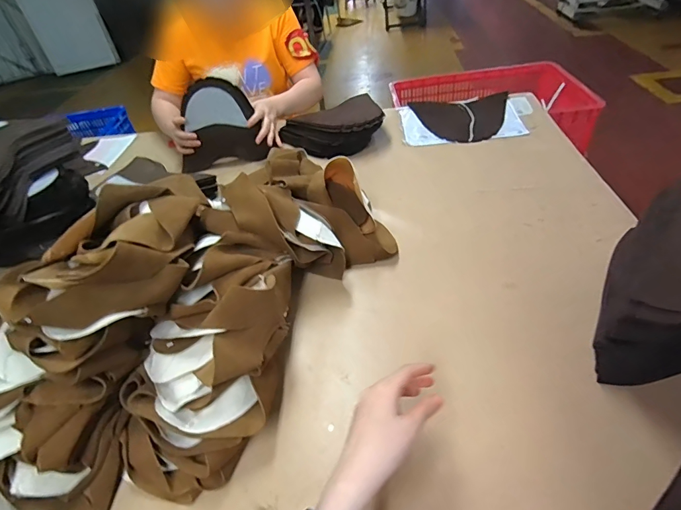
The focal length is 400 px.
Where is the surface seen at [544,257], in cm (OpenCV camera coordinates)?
(34.3, 0.5, 67.0)

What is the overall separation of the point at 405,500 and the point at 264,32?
110.0cm

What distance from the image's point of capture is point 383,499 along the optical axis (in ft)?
1.432

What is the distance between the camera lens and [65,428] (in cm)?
44.9

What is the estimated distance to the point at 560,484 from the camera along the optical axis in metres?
0.436

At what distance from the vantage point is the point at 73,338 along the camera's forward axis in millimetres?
457

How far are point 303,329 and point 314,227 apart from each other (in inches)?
6.29

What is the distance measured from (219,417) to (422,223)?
499mm

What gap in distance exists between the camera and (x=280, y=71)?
3.662 ft

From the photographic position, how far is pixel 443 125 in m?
0.999

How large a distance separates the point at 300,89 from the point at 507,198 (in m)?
0.575

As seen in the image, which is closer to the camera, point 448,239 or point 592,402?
point 592,402

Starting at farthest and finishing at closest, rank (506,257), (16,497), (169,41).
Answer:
(169,41), (506,257), (16,497)

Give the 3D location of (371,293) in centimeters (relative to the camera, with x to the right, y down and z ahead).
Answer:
(5.2, 6.4, 65.5)

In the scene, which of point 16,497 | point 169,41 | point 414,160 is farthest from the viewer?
point 169,41

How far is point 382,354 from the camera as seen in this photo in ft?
1.875

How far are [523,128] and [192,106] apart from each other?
0.780 meters

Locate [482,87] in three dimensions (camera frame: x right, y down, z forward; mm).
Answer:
(506, -596, 1418)

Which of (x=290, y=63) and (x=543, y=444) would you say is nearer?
(x=543, y=444)

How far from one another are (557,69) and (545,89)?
6.9 centimetres

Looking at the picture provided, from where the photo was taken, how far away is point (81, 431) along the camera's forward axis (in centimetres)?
45.9

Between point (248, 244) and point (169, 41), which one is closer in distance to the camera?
point (248, 244)

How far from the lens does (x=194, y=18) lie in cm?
102.7
